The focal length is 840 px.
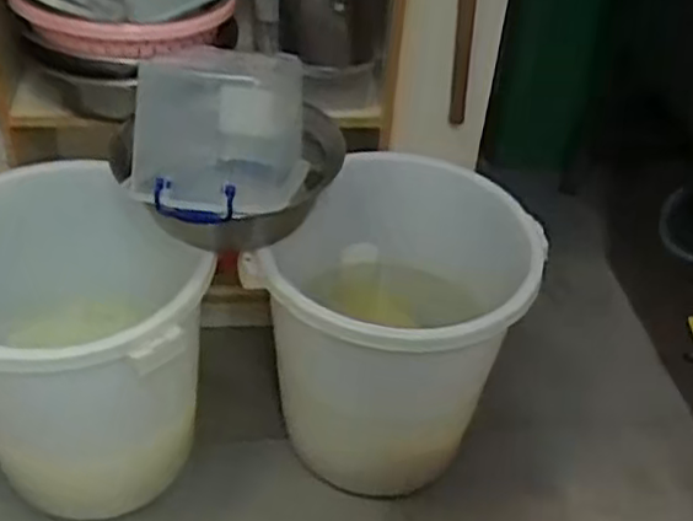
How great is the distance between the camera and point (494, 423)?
1573 millimetres

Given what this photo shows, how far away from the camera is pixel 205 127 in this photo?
128.8 cm

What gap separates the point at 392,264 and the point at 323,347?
0.329 m

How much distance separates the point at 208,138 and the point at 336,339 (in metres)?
0.378

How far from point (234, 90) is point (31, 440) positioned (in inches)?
25.57

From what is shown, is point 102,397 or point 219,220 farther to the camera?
point 102,397

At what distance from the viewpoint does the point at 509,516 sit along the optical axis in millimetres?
1522

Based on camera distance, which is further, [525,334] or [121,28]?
[525,334]

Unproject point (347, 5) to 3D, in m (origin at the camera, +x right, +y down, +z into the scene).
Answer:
(0.001, -0.384, 1.269)

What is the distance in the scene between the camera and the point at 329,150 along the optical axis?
1.359 metres

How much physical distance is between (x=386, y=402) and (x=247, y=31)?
681mm

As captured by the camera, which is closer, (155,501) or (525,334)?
(155,501)

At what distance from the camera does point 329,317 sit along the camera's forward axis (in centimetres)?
115.5

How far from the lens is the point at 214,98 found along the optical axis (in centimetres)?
123.9

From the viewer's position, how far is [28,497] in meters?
1.420

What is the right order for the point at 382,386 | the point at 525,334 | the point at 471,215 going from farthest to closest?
the point at 525,334 → the point at 471,215 → the point at 382,386

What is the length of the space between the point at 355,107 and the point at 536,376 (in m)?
0.639

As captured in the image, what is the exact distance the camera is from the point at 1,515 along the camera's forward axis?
1372 millimetres

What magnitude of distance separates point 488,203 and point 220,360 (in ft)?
2.274

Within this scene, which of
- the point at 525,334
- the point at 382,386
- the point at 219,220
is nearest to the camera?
the point at 219,220

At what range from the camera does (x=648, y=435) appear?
5.341ft

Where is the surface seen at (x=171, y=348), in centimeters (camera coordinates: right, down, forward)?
(-23.9, 12.0, 115.0)

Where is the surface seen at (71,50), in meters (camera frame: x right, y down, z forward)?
(-0.402, -0.307, 1.239)
